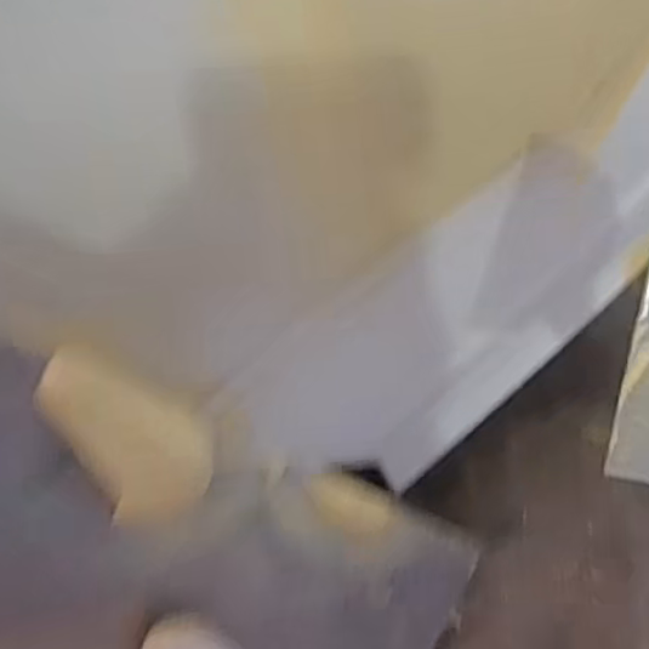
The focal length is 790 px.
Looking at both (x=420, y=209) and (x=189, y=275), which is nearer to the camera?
(x=189, y=275)

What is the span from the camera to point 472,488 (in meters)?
1.004

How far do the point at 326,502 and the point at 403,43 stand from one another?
0.786 ft

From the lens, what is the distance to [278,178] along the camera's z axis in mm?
387

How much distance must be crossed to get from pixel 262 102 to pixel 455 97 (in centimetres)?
11.8

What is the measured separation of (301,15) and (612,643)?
831 millimetres

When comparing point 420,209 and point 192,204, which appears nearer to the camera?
point 192,204

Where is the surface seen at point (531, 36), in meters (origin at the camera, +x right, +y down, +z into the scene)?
(0.116, -0.160, 0.434)

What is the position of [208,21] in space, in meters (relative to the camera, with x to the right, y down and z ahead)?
(-0.047, -0.126, 0.344)

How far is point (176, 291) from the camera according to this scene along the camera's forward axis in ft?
1.217

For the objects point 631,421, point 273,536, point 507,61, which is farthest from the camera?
point 507,61

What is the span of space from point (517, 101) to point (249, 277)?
0.193m

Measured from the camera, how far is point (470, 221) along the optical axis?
494 mm

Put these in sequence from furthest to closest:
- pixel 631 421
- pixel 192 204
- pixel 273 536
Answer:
pixel 192 204
pixel 631 421
pixel 273 536

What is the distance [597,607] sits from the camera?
0.922m

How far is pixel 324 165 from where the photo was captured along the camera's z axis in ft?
1.316

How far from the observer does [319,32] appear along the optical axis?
371mm

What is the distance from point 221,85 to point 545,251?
1.517ft

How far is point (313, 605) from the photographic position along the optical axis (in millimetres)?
283

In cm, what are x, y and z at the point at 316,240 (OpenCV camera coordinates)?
(-0.3, -4.3, 41.5)

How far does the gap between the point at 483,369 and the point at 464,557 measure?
0.454m

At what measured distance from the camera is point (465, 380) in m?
0.743
